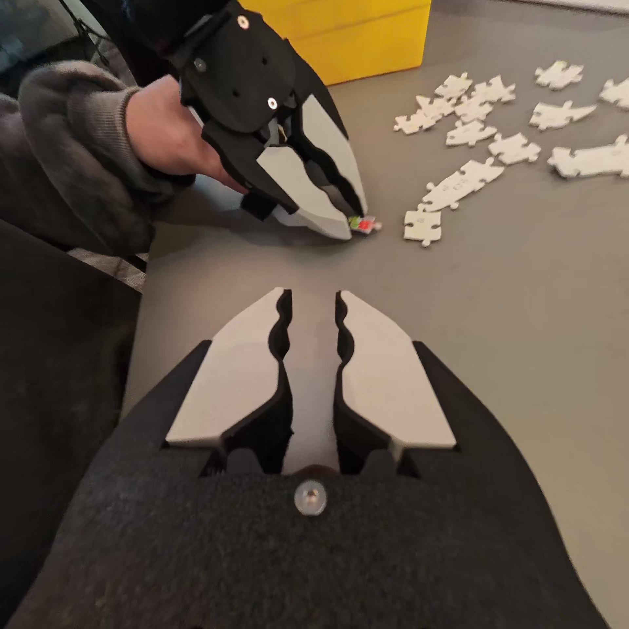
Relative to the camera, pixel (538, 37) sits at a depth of 27.2 cm.
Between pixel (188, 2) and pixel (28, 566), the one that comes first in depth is pixel (188, 2).
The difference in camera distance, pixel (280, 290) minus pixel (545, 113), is -10.4 cm.
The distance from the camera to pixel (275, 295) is 11.9 cm.
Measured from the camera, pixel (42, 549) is 15.0 cm away.
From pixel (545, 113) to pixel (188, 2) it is 27.9 cm.
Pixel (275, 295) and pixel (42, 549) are 20.1 cm apart.
